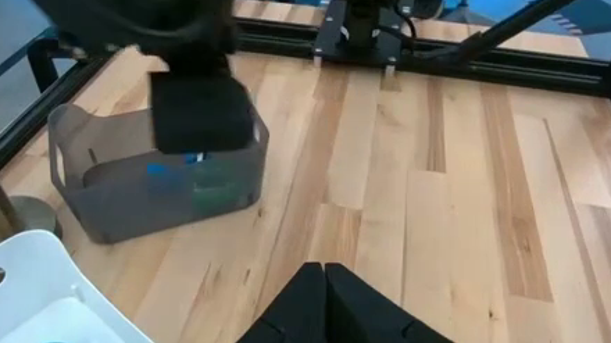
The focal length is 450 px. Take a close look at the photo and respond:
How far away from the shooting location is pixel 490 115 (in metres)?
0.618

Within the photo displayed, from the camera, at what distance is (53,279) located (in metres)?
0.348

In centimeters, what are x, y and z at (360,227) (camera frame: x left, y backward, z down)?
(-5.5, -45.7, 5.7)

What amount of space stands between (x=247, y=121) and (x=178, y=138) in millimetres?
41

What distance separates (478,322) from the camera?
1.255ft

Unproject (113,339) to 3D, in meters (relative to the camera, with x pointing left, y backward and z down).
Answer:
(0.154, -0.344, 0.134)

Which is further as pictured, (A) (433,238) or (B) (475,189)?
(B) (475,189)

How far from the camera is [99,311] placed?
0.343 meters

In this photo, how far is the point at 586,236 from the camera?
1.520 ft

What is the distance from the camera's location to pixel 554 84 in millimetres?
667

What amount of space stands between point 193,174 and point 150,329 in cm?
13.8

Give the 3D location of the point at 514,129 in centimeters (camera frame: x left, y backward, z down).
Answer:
(-26.8, -59.6, -5.3)

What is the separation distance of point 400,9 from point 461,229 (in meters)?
0.372

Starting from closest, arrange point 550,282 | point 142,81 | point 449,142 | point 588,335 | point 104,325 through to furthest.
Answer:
1. point 104,325
2. point 588,335
3. point 550,282
4. point 449,142
5. point 142,81

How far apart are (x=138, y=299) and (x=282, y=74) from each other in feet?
1.311

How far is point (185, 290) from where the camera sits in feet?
1.271

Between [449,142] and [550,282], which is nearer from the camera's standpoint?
[550,282]

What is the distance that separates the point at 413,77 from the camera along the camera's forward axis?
0.682 meters

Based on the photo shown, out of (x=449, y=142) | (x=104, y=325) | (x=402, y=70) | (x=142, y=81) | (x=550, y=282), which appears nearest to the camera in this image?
(x=104, y=325)

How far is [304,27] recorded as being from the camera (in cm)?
74.8

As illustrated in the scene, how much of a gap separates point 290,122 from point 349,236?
195mm

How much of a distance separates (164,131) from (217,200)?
0.627 ft

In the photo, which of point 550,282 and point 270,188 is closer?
point 550,282
